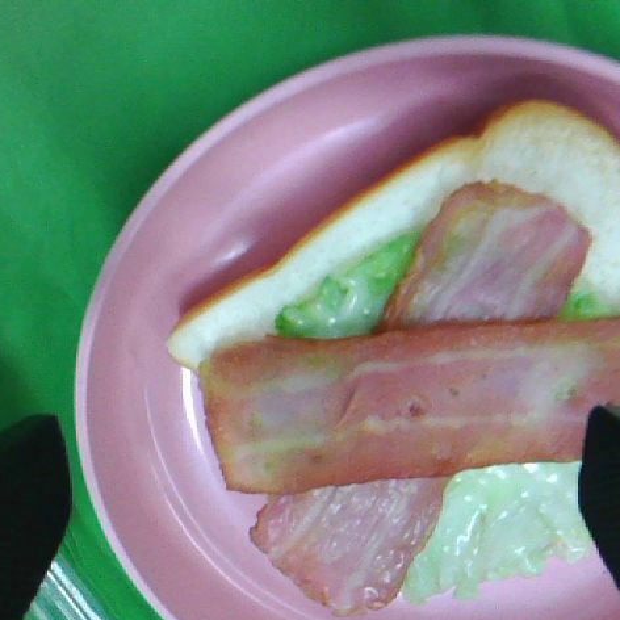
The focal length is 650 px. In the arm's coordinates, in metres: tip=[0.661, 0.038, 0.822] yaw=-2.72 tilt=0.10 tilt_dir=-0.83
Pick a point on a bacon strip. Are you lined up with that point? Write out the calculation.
Bacon strip: pixel (432, 401)
Spot straight below the gripper: (326, 344)
Offset right in the image ≈ 0.030 m
Offset up in the image ≈ -0.014 m
Image right, in the arm's axes = (cos(yaw), sin(yaw)) = (cos(-2.72), sin(-2.72)) = (-0.912, -0.409)
Image up, in the arm's axes = (-sin(yaw), cos(yaw)) = (0.409, -0.912)
Move = offset right × image right + offset up × image up = 0.030 × (-0.912, -0.409) + (-0.014) × (0.409, -0.912) = (-0.033, 0.000) m
Goal = tip + move = (0.661, 0.038) + (-0.033, 0.000) = (0.628, 0.038) m
Length of the move = √((-0.033)² + 0.000²) = 0.033 m
Lined up (within 0.02 m)? 0.033 ≥ 0.02, so no
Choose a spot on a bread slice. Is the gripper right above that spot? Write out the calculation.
Bread slice: pixel (543, 147)
Spot straight below the gripper: (326, 344)
Offset right in the image ≈ 0.054 m
Offset up in the image ≈ 0.055 m
Image right, in the arm's axes = (cos(yaw), sin(yaw)) = (cos(-2.72), sin(-2.72)) = (-0.912, -0.409)
Image up, in the arm's axes = (-sin(yaw), cos(yaw)) = (0.409, -0.912)
Move = offset right × image right + offset up × image up = 0.054 × (-0.912, -0.409) + 0.055 × (0.409, -0.912) = (-0.027, -0.072) m
Goal = tip + move = (0.661, 0.038) + (-0.027, -0.072) = (0.634, -0.034) m
Length of the move = √((-0.027)² + (-0.072)²) = 0.077 m
Lined up (within 0.02 m)? 0.077 ≥ 0.02, so no
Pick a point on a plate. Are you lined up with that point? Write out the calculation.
Plate: pixel (315, 138)
Spot straight below the gripper: (326, 344)
Offset right in the image ≈ -0.005 m
Offset up in the image ≈ 0.055 m
Image right, in the arm's axes = (cos(yaw), sin(yaw)) = (cos(-2.72), sin(-2.72)) = (-0.912, -0.409)
Image up, in the arm's axes = (-sin(yaw), cos(yaw)) = (0.409, -0.912)
Move = offset right × image right + offset up × image up = -0.005 × (-0.912, -0.409) + 0.055 × (0.409, -0.912) = (0.027, -0.048) m
Goal = tip + move = (0.661, 0.038) + (0.027, -0.048) = (0.688, -0.010) m
Length of the move = √(0.027² + (-0.048)²) = 0.055 m
Lined up (within 0.02 m)? 0.055 ≥ 0.02, so no
